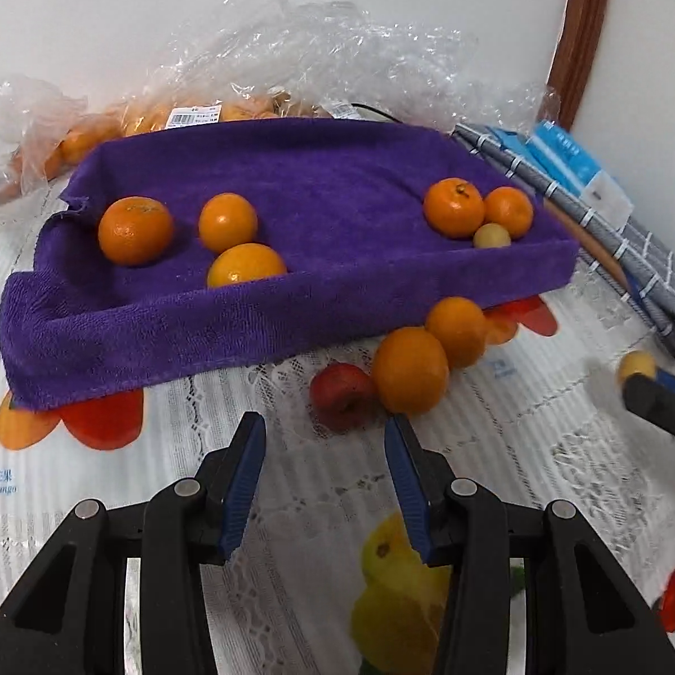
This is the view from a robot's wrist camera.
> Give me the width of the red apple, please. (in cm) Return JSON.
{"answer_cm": 2.5}
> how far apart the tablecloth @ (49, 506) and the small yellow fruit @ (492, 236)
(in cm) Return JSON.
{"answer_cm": 27.4}
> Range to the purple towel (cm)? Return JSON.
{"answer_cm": 26.7}
